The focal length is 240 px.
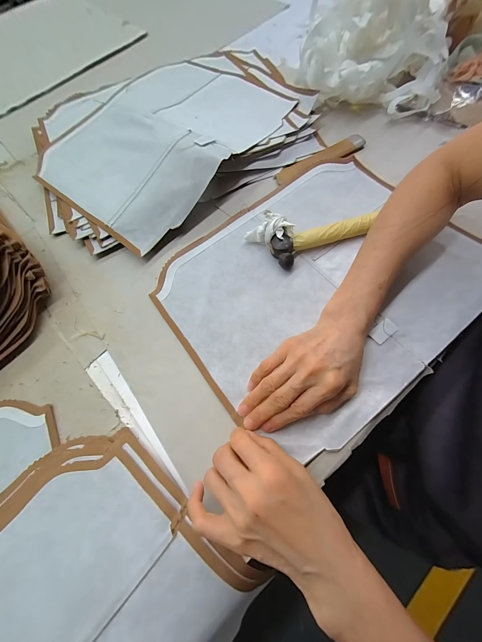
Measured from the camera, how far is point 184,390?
29.1 cm

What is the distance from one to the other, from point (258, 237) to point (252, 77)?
368mm

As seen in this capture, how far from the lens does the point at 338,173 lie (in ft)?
1.309

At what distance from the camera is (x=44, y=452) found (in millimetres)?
271

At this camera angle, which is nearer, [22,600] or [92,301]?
[22,600]

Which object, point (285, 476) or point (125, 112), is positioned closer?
point (285, 476)

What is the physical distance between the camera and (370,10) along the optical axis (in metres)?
0.417

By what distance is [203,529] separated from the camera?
0.191 meters

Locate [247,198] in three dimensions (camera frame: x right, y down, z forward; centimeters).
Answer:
(1.1, -19.9, 39.6)

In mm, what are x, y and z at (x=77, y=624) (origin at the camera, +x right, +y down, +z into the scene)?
(-139, 257, 207)

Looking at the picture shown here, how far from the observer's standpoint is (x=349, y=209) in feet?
1.231

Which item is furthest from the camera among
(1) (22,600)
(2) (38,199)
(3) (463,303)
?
(2) (38,199)

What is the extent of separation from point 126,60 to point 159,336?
0.724 m

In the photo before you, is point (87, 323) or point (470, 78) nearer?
point (87, 323)

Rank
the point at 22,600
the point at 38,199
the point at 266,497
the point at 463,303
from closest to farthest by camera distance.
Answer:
the point at 266,497 → the point at 22,600 → the point at 463,303 → the point at 38,199

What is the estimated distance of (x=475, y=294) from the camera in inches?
12.20

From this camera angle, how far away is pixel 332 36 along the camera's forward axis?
44.5 centimetres

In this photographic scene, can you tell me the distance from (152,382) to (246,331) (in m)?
0.130

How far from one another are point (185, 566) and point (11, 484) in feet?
0.673

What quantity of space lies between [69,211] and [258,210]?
0.978 feet

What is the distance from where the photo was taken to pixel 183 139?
379 mm

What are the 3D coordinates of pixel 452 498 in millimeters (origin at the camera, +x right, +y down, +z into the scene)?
(198, 167, 229)

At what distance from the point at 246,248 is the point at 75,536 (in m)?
0.374
